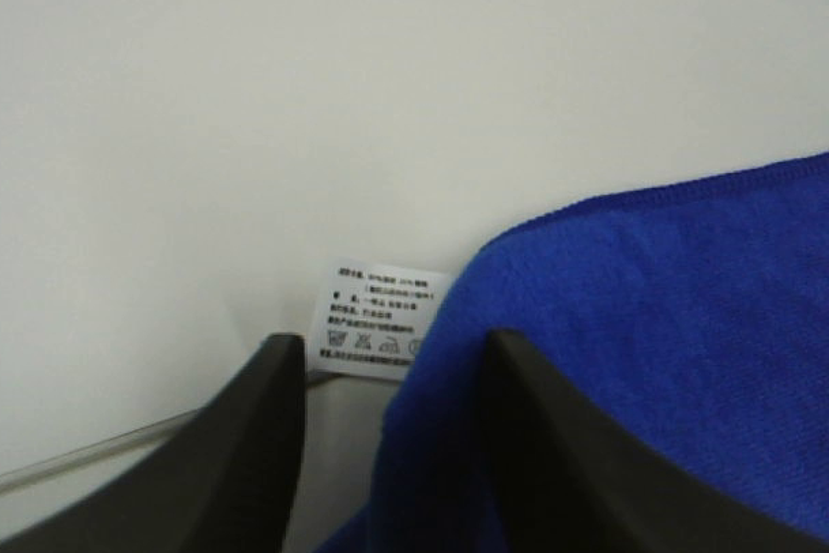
(1) Along the tool's pointing axis, how far past the tip is the royal-blue towel located at x=675, y=298 in meters?
Solution: 0.046
(2) Is the target, the royal-blue towel located at x=675, y=298, left or right of where the fingers are?
Solution: right
